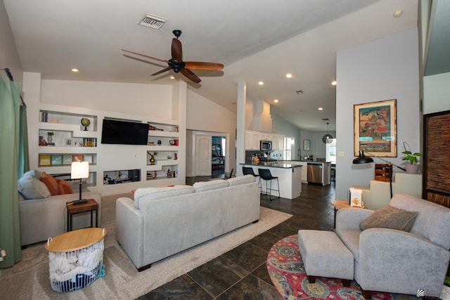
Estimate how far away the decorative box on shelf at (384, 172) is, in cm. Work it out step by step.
Edge pixels: (374, 172), (392, 172)
Real size ≈ 28.6 cm
Size in the image = 392 - 374 = 18 px
Focal length ≈ 190 px
Depth = focal length × real size / size in the image = 190 × 28.6 / 18 = 301.9 cm
